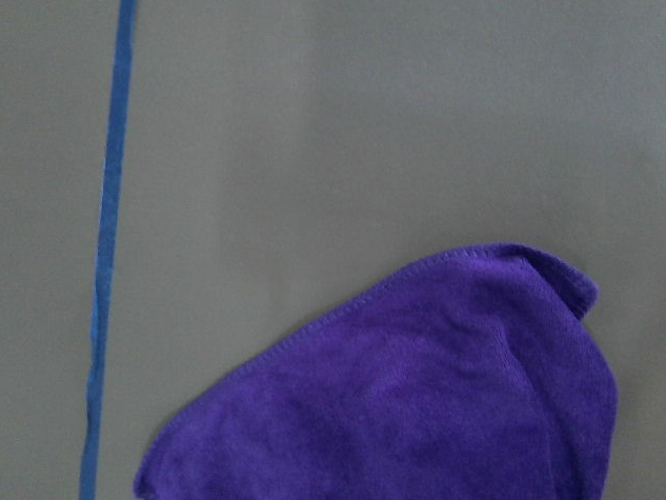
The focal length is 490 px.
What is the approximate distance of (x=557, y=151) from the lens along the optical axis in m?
0.22

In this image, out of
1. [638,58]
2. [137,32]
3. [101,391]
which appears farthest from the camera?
[101,391]

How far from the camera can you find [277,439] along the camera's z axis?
244 millimetres

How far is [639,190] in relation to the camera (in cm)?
21.5

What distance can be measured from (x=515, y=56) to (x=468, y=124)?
35 millimetres

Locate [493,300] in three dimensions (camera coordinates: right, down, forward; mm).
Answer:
(73, 23, 221)

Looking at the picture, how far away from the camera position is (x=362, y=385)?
0.23 m

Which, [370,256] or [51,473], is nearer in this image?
[370,256]

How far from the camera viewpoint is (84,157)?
25.0cm

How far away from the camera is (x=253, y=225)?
243 millimetres

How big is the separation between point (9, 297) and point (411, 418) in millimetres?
226

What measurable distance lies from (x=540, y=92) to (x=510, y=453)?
0.16 meters

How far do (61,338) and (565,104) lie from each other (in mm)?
282

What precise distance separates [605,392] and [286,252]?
160 mm

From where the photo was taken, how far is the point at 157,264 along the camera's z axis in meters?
0.25

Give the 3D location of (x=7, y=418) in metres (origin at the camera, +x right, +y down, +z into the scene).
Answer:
(-0.188, 0.098, 0.281)

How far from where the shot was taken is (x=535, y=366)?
0.22 meters

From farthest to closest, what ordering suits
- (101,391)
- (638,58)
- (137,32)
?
1. (101,391)
2. (137,32)
3. (638,58)

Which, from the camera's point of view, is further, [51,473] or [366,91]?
[51,473]

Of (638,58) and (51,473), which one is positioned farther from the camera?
(51,473)

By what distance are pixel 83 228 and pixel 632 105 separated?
0.27 metres

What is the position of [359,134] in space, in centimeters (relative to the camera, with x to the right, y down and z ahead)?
(1.2, -5.5, 22.9)

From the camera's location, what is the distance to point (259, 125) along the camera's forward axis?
0.23m
